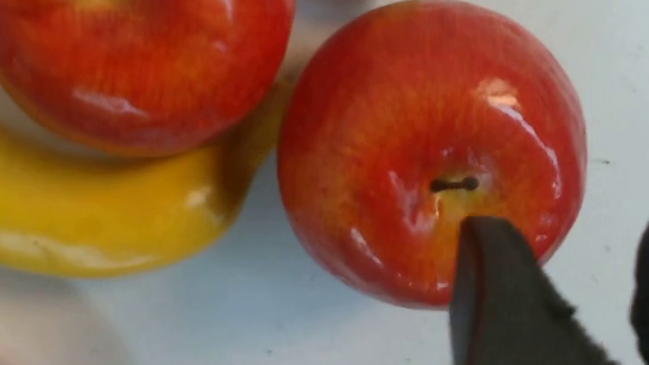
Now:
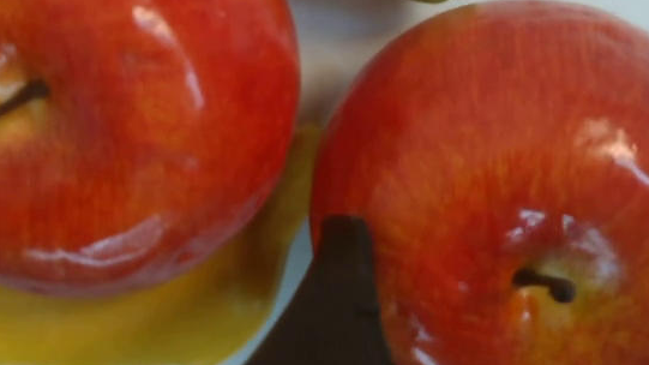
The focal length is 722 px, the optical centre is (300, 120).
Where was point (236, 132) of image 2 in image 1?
[256, 30]
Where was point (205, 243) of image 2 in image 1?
[218, 115]
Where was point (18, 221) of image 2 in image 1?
[94, 65]
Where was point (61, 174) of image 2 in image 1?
[132, 34]
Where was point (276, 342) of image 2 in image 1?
on the gripper
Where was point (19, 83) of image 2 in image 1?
out of view
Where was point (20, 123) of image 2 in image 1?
out of view
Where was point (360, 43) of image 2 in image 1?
[327, 28]
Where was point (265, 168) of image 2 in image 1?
[267, 69]
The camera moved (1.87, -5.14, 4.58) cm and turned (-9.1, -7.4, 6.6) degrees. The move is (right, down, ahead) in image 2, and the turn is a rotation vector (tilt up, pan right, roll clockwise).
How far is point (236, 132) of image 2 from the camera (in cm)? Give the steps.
Same point in image 1: (256, 30)
Lens distortion: small
With the camera's turn undone = (256, 30) rotated by (9.1, 7.4, -6.6) degrees = (332, -89)
Disparity in y = -89 − 132 = -221 px
Pixels from centre = -89 − 120 = -209 px
Depth = (focal length × move down − pixels from centre × move ahead) / disparity = (722 × (-5.14) − (-209) × 4.58) / (-221) = (-3711.08 − (-957.22)) / (-221) = -2753.86 / (-221) = 12.5 cm
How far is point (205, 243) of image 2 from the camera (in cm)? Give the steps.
Same point in image 1: (218, 115)
Lens distortion: small
With the camera's turn undone = (218, 115) rotated by (9.1, 7.4, -6.6) degrees = (304, 4)
Disparity in y = 4 − 243 = -239 px
Pixels from centre = 4 − 120 = -116 px
Depth = (focal length × move down − pixels from centre × move ahead) / disparity = (722 × (-5.14) − (-116) × 4.58) / (-239) = (-3711.08 − (-531.28)) / (-239) = -3179.8 / (-239) = 13.3 cm
